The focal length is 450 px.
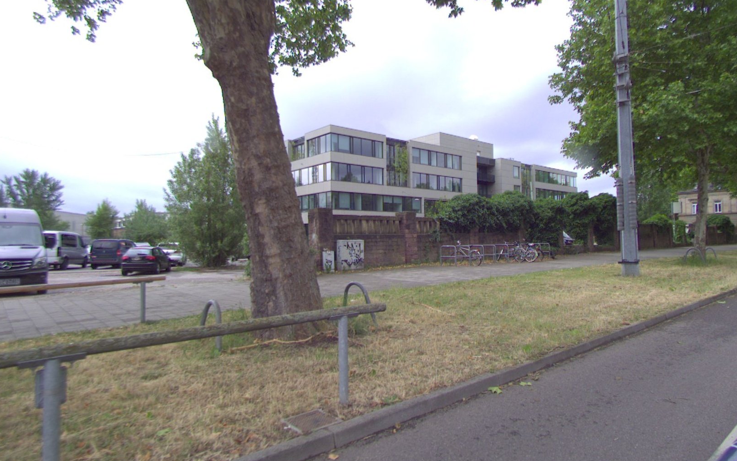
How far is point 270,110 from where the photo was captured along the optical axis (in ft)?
19.3

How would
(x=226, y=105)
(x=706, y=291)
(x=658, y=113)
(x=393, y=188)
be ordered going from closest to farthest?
(x=226, y=105) → (x=706, y=291) → (x=658, y=113) → (x=393, y=188)

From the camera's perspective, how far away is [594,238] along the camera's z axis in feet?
107

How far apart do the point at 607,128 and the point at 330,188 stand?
4432 cm

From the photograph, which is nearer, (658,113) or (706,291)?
(706,291)

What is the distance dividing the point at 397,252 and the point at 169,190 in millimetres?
14908

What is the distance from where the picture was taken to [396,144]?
67.5m

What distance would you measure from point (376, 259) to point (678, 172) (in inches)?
1310

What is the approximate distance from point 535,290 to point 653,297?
2.43 metres

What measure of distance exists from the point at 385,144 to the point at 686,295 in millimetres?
58223

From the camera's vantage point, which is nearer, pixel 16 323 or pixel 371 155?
pixel 16 323

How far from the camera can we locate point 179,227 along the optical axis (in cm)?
2669

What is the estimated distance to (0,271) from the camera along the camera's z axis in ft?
40.8

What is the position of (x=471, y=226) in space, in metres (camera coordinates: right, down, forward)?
(5.35, -0.22, 23.21)

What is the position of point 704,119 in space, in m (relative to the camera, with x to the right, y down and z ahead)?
(12.08, -3.83, 15.81)

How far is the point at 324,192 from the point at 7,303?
166 feet

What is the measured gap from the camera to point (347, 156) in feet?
201

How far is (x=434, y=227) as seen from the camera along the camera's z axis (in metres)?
21.8

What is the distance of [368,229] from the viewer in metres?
19.3

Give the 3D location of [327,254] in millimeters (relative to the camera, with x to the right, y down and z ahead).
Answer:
(-1553, 882, 17232)

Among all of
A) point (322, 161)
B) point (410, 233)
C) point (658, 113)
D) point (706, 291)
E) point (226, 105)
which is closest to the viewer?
point (226, 105)

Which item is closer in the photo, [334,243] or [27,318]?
[27,318]

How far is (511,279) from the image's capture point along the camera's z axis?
1356 cm
